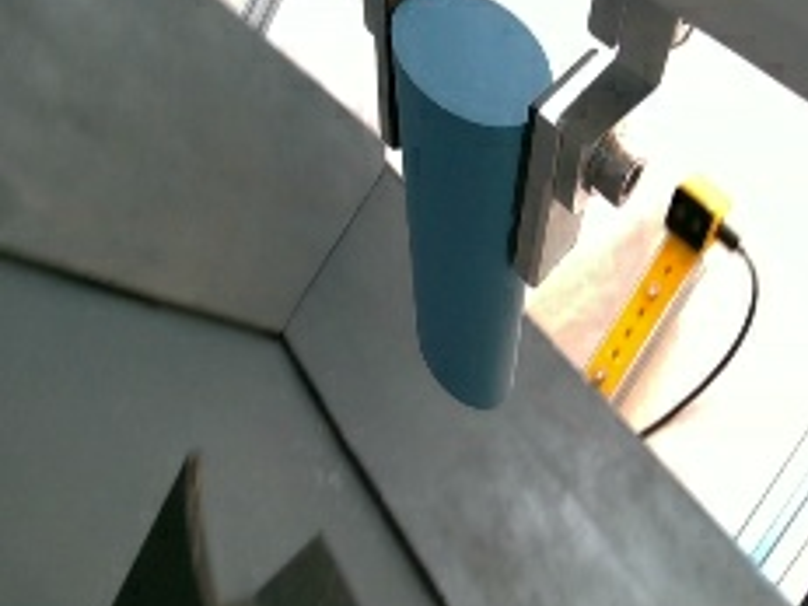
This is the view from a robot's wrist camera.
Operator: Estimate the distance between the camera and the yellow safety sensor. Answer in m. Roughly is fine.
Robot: 0.49m.
